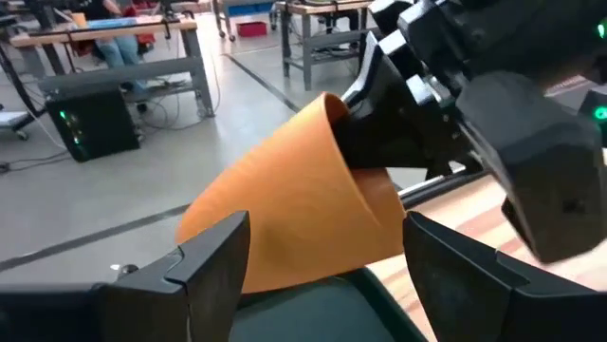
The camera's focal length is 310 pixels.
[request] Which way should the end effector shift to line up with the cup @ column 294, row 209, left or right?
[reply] left
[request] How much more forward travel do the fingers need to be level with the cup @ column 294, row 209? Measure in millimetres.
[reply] 13
